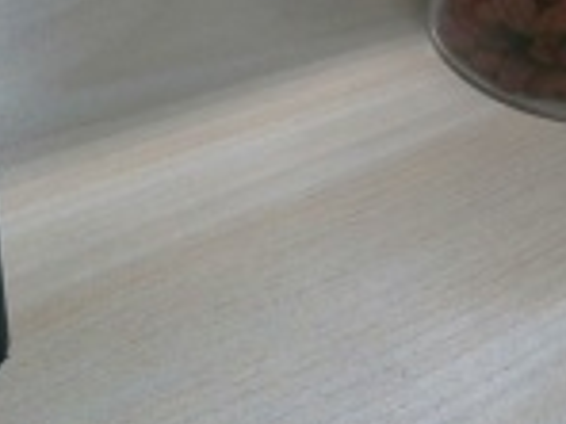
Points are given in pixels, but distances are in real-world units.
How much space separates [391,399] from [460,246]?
0.048 meters

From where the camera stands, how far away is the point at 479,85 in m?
0.256

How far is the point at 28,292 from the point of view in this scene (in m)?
0.195

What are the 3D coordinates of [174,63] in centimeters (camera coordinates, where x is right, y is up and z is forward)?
(-3.3, 4.6, 25.2)

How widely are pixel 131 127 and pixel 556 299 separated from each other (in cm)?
12.1

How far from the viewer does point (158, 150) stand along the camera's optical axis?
22.6 centimetres

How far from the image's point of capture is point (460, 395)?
0.615 ft

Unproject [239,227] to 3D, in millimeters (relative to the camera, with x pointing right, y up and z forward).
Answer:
(-11, -4, 212)

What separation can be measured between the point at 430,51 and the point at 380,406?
12.8 cm

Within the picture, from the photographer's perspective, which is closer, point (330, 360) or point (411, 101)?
point (330, 360)

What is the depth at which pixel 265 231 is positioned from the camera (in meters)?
0.212

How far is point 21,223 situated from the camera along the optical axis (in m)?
0.206

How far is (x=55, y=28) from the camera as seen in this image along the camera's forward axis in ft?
0.849

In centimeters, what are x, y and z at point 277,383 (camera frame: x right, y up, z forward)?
(-0.1, -3.7, 18.6)

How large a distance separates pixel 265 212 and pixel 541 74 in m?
0.096

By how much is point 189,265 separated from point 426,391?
6.3 centimetres

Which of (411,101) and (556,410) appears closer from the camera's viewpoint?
(556,410)

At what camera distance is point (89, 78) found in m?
0.244

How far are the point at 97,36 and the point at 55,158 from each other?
0.055m

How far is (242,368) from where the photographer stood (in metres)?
0.187
